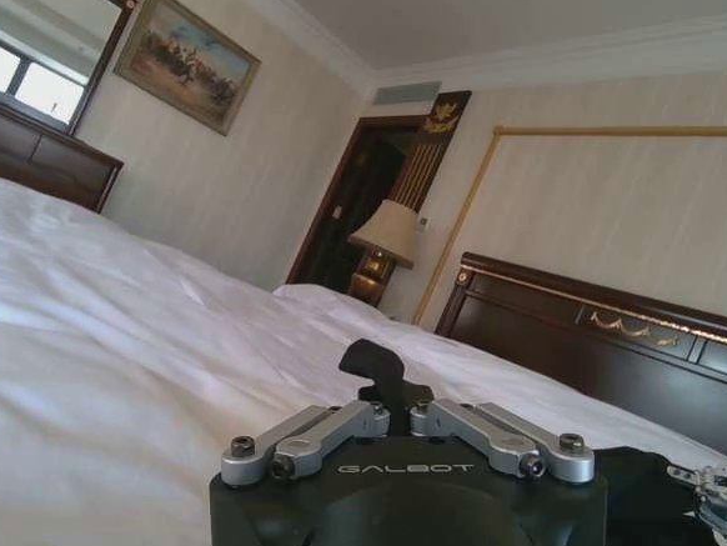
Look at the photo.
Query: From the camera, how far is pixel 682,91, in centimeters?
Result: 226.6 centimeters
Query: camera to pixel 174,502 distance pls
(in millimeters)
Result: 224 millimeters
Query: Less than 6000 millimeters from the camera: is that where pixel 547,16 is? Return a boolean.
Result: True
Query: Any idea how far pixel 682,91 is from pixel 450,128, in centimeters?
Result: 137.8 centimeters
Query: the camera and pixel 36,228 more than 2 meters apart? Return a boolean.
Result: False
